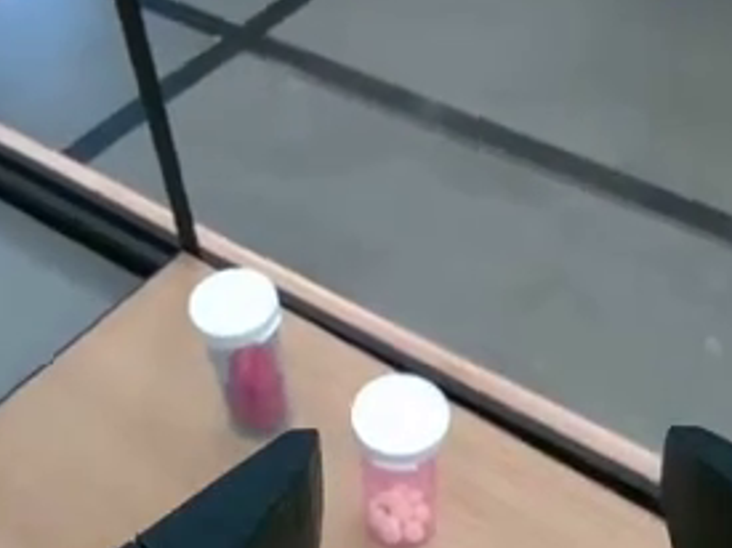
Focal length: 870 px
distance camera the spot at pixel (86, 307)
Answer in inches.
The spot at pixel (86, 307) sits about 15.9in away.
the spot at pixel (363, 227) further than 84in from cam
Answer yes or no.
No.
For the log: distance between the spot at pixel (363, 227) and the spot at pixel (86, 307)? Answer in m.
Roughly 1.254m in a straight line.
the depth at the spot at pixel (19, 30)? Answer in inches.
Maybe 86.1in.
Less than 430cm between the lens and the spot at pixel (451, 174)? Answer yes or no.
Yes.
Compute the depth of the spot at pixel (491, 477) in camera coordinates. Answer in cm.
Somewhere near 28.0cm.
